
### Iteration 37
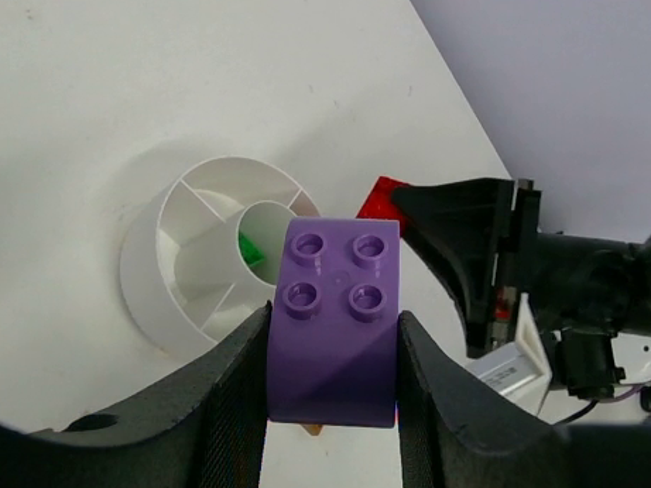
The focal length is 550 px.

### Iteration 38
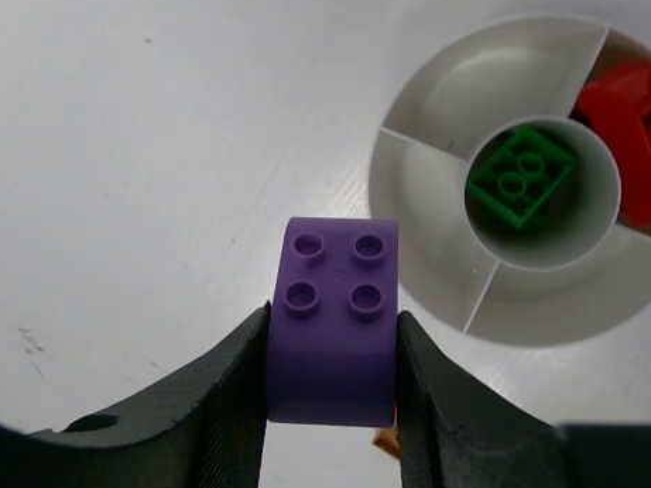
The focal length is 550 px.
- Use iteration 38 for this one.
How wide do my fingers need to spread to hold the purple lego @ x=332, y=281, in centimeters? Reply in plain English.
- Around 3.0 cm across.
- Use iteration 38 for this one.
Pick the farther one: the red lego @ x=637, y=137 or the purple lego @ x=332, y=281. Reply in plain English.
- The more distant is the red lego.
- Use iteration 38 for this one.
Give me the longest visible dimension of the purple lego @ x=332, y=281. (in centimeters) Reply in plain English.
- Around 5.5 cm, longest side.
